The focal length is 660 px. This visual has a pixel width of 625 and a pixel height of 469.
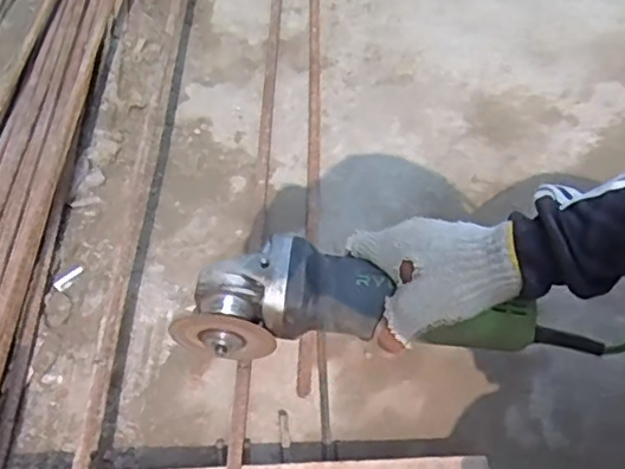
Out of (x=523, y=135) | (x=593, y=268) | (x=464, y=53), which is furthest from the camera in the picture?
(x=464, y=53)

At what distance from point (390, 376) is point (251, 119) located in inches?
15.81

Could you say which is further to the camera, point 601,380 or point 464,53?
point 464,53

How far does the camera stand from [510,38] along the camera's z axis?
3.168 feet

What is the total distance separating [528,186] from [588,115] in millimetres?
171

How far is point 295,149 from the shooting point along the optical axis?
2.740ft

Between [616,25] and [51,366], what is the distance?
896mm

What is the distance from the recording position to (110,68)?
903 mm

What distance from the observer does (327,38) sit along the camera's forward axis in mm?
965

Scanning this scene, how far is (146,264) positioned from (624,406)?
0.494 m

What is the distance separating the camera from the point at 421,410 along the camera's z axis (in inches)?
24.52

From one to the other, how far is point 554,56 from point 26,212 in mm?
738

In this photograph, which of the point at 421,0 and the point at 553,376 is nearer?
the point at 553,376

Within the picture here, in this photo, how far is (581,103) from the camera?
0.896 meters

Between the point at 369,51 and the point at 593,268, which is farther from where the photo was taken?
the point at 369,51

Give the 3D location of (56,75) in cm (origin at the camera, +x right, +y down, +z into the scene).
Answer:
(-33.0, -20.5, 85.4)

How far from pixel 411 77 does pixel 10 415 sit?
0.651 metres

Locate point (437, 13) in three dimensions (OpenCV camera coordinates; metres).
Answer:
(0.190, -0.336, 1.011)

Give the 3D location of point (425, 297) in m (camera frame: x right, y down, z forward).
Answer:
(0.083, 0.046, 0.485)

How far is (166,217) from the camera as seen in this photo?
0.764m

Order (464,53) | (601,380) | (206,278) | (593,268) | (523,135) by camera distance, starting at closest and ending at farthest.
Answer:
(593,268) → (206,278) → (601,380) → (523,135) → (464,53)

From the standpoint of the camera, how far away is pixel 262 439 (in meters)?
0.598

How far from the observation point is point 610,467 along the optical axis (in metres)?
0.580
